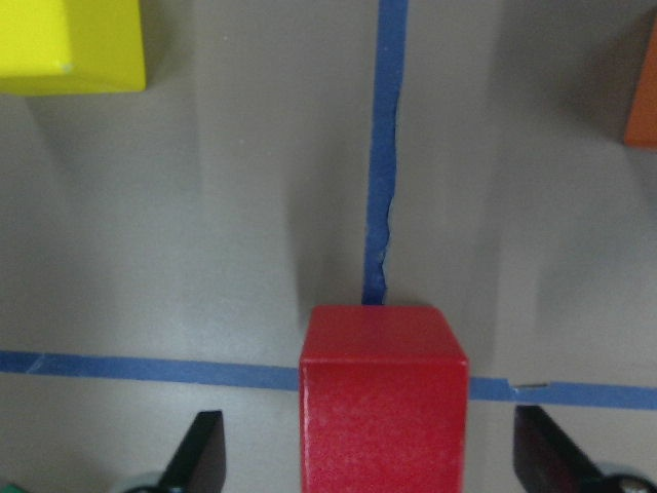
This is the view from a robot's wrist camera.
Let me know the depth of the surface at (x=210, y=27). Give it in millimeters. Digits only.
165
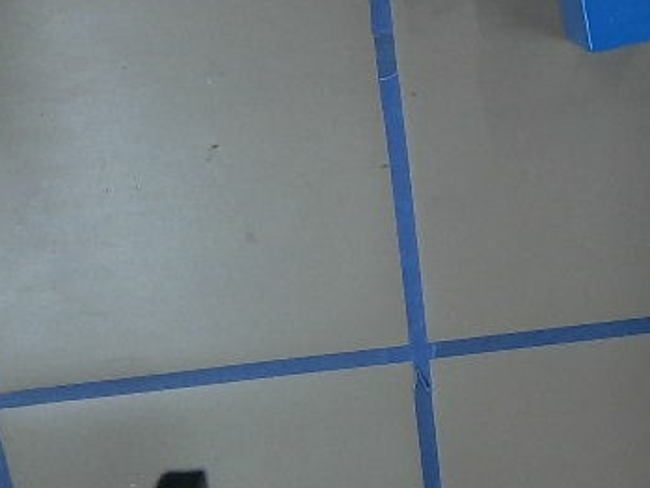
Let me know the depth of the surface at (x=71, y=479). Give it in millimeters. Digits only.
522
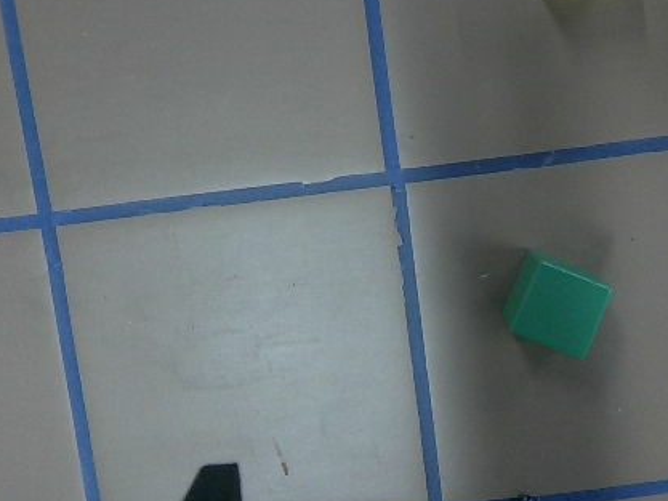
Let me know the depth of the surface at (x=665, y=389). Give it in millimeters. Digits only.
494
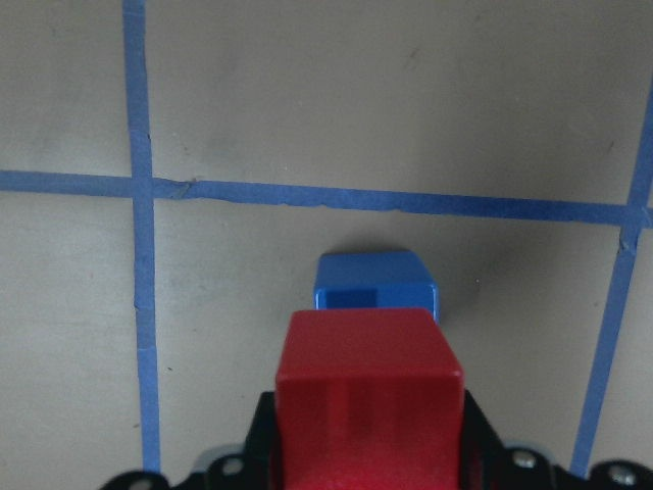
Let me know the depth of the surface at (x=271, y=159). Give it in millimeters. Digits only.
222
